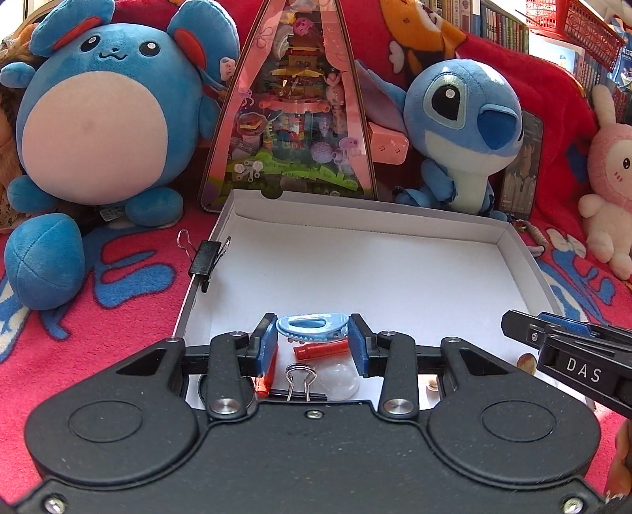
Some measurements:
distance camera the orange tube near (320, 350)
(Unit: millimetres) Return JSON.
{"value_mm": 180}
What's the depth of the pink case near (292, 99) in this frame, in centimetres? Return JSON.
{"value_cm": 23.7}
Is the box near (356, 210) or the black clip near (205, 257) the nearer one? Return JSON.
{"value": "black clip"}
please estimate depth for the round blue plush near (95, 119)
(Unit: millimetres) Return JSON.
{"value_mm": 170}
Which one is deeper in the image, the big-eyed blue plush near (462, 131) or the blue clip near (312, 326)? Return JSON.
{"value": "big-eyed blue plush"}
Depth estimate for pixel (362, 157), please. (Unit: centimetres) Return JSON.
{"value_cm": 25.3}
